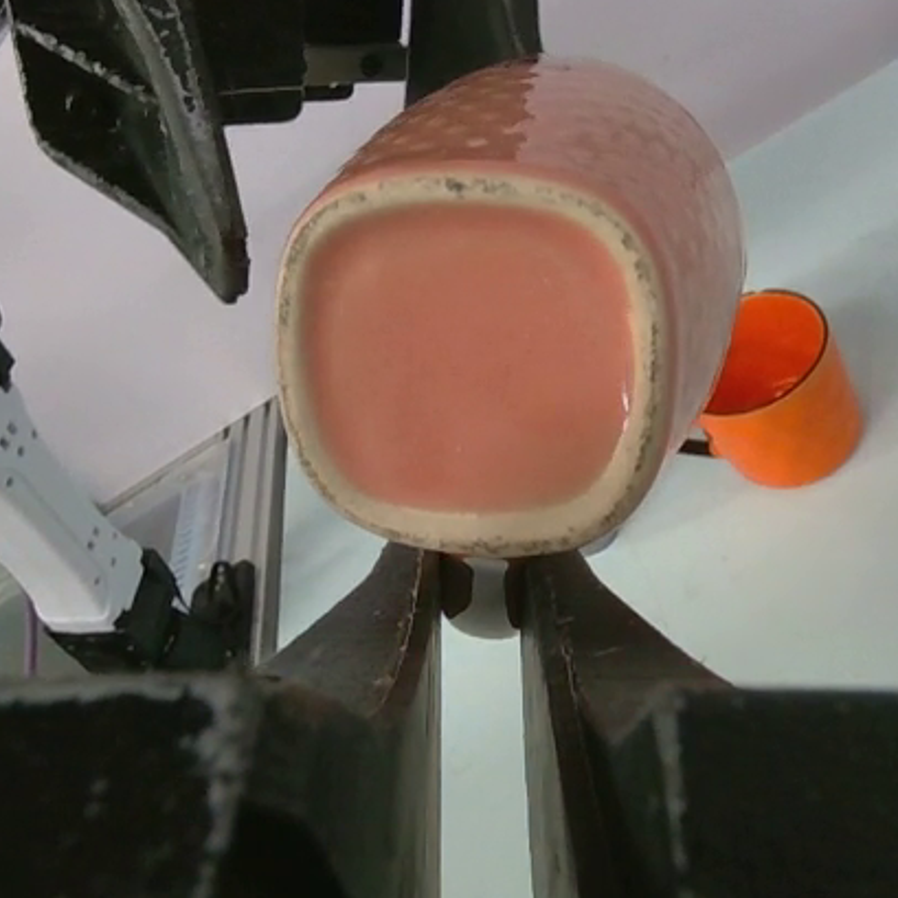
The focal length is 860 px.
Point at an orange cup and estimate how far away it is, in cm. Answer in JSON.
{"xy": [780, 418], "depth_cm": 45.0}
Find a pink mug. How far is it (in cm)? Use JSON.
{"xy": [512, 282], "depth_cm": 8.5}
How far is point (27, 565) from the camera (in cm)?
52.9
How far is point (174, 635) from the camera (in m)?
0.650
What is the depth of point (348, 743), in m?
0.045
